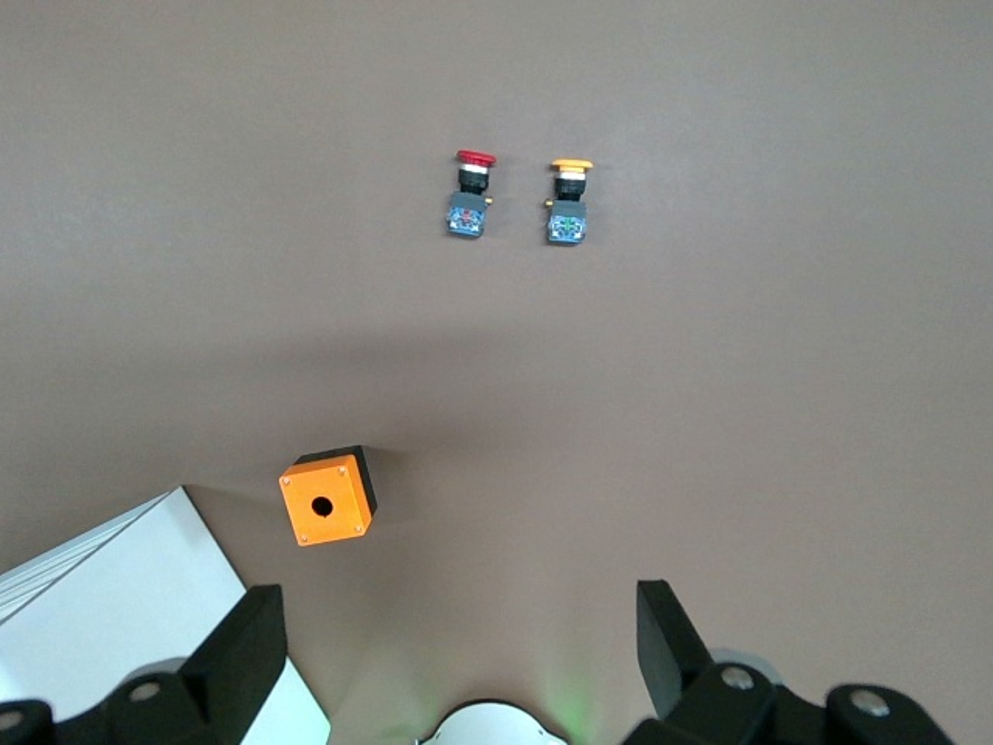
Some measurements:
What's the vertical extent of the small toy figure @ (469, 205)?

3.2 cm

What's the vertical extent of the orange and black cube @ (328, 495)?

6.2 cm

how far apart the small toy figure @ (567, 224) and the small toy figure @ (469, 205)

9.4 cm

